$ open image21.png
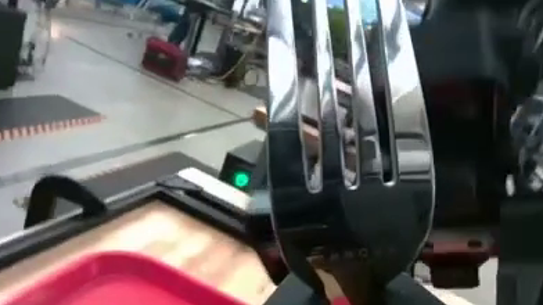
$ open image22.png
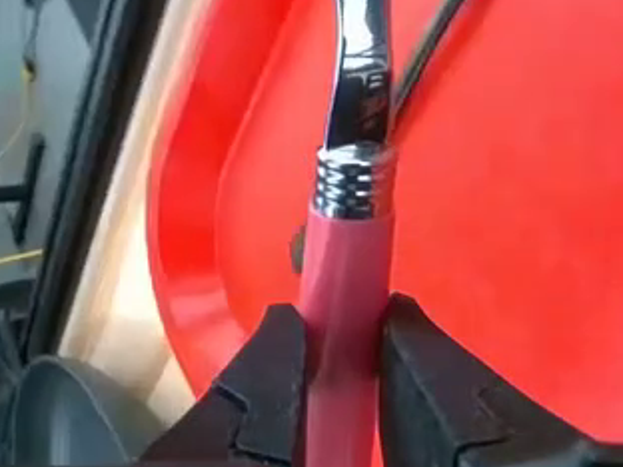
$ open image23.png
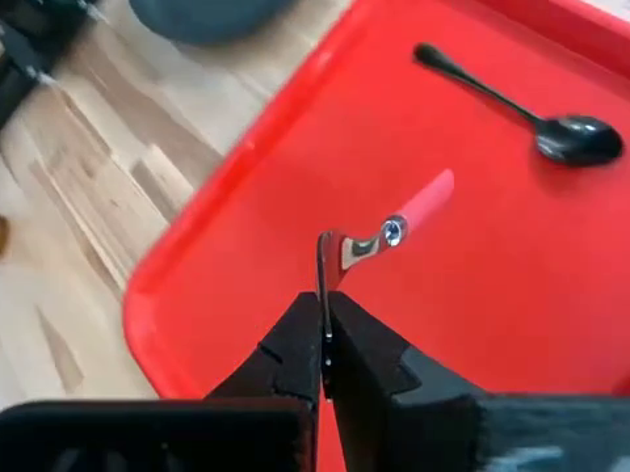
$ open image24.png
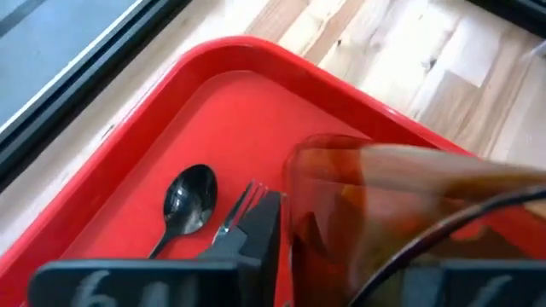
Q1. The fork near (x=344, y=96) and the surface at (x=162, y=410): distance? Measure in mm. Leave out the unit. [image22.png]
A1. 279

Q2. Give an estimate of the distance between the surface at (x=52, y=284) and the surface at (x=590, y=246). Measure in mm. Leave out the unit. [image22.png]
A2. 346

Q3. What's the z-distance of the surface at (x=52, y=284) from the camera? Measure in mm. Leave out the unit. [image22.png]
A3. 407

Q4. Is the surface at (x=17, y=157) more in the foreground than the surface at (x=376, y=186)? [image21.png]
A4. nope

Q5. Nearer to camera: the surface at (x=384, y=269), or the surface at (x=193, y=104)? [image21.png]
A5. surface at (x=384, y=269)

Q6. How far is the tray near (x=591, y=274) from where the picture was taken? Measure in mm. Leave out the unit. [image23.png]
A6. 304

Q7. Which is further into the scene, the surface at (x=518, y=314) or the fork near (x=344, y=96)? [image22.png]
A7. surface at (x=518, y=314)

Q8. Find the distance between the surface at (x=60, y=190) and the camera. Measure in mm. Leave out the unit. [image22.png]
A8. 361

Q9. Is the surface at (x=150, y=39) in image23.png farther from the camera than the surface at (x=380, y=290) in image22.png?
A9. yep

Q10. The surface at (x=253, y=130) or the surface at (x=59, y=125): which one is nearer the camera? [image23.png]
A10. surface at (x=253, y=130)

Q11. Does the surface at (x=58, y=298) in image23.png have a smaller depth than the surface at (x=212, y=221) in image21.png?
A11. yep

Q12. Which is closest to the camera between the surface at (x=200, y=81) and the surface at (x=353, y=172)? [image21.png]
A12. surface at (x=353, y=172)

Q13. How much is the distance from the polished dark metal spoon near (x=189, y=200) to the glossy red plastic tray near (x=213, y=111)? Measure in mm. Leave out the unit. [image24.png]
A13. 80

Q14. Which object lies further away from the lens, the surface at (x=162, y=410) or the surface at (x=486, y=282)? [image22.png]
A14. surface at (x=162, y=410)

